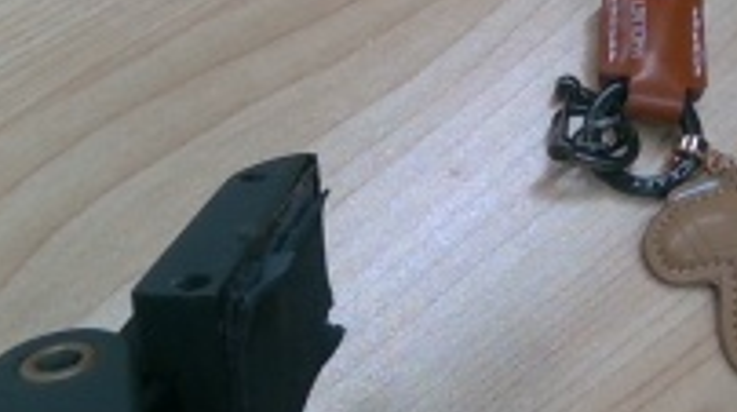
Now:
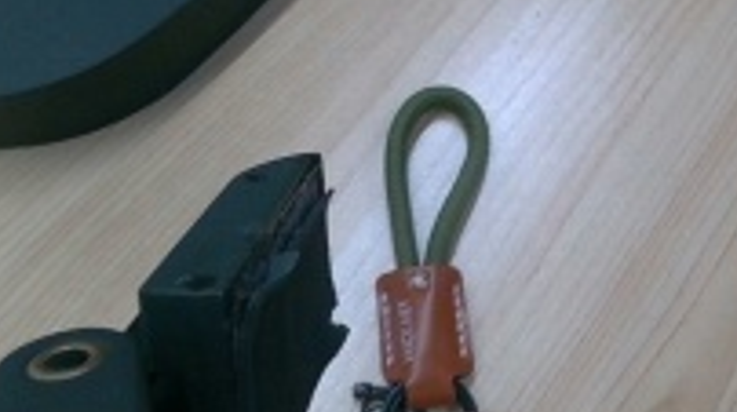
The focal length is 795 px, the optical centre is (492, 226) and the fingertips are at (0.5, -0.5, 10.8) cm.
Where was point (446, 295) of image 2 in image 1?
[686, 10]
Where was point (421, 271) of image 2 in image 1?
out of view
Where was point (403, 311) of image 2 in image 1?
[637, 9]
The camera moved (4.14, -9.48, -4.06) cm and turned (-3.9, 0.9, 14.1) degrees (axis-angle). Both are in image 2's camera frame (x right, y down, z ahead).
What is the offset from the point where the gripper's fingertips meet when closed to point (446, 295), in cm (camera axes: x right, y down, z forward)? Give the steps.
In image 1: (686, 10)
Lens distortion: small
With the camera's turn undone = (686, 10) rotated by (3.9, -0.9, -14.1) degrees = (611, -88)
Shift in y = -88 - 295 = -383 px
Pixels from centre = -88 - 226 = -314 px
Depth = (focal length * move down - pixels from centre * move ahead) / shift = (795 * (-9.48) - (-314) * (-4.06)) / (-383) = (-7536.6 - 1274.84) / (-383) = -8811.44 / (-383) = 23.0 cm
Right of the camera = (x - centre x) * depth / focal length = (446 - 492) * 23.0 / 795 = -1.3 cm
Down from the camera = (y - centre y) * depth / focal length = (295 - 226) * 23.0 / 795 = 2.0 cm
From the fingertips = (right, down, depth) - fingertips = (-1.3, 2.0, 23.0) - (0.5, -0.5, 10.8) = (-1.8, 2.5, 12.2) cm
Would the fingertips close on that exact spot? no
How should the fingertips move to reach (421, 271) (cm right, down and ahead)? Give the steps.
In image 1: out of view, so can't triangulate
Depth ≈ 23.0 cm
Right of the camera = (x - centre x) * depth / focal length = (421 - 492) * 23.0 / 795 = -2.1 cm
Down from the camera = (y - centre y) * depth / focal length = (271 - 226) * 23.0 / 795 = 1.3 cm
From the fingertips = (right, down, depth) - fingertips = (-2.1, 1.3, 23.0) - (0.5, -0.5, 10.8) = (-2.6, 1.8, 12.2) cm
Would the fingertips close on that exact spot? no
